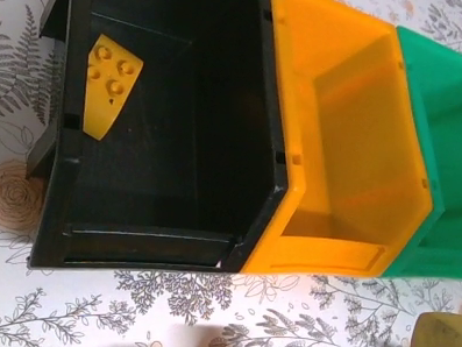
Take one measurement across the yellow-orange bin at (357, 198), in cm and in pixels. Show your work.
Actual size ≈ 17.9 cm
Edge pixels: (333, 273), (358, 12)
Size in the image = √((358 − 333)² + (273 − 12)²) = 262 px
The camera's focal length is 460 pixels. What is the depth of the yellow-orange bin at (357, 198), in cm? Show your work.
Depth = focal length × actual size / size in the image = 460 × 17.9 / 262 = 31.4 cm
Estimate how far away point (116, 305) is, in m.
0.26
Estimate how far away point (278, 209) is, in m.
0.24
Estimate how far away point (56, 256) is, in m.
0.21
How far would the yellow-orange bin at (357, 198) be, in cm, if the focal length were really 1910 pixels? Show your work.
Depth = focal length × actual size / size in the image = 1910 × 17.9 / 262 = 130.5 cm
